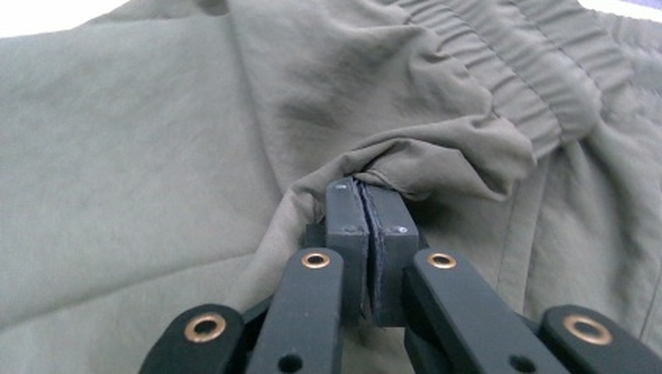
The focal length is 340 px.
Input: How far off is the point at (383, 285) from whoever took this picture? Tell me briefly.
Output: 3.3 inches.
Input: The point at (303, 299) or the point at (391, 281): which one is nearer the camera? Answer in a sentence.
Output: I'd say the point at (303, 299).
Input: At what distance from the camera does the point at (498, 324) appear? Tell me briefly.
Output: About 2.2 inches.
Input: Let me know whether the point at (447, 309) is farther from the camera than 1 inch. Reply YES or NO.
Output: YES.
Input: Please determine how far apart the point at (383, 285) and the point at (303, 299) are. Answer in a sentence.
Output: I get 1.1 inches.
